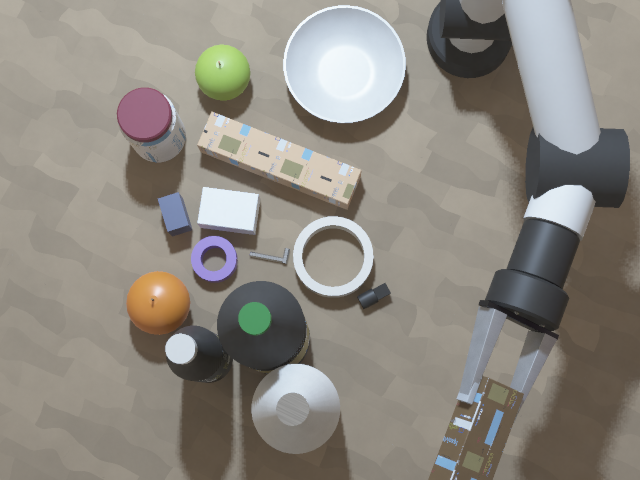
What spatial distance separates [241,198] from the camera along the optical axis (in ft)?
4.106

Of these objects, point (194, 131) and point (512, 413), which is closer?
point (512, 413)

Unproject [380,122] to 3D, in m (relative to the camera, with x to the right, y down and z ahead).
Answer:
(0.077, -0.149, 1.297)

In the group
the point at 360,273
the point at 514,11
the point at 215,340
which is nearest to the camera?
the point at 514,11

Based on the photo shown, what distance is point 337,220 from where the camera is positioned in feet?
4.114

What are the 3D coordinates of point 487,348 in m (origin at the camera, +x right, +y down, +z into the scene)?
(0.163, 0.106, 1.000)

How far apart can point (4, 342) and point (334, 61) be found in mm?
541

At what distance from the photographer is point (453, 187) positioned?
1283 millimetres

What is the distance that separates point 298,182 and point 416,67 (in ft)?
0.721

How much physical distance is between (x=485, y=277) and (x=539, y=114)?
305 mm

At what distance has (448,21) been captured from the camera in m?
1.169

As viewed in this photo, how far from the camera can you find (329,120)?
126.2 centimetres

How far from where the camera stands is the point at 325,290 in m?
1.241

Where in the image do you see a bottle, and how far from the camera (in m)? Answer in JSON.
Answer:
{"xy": [263, 327], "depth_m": 0.948}

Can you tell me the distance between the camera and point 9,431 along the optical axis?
48.98 inches

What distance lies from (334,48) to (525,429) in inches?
20.89

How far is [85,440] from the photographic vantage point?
1241mm

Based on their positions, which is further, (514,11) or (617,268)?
(617,268)
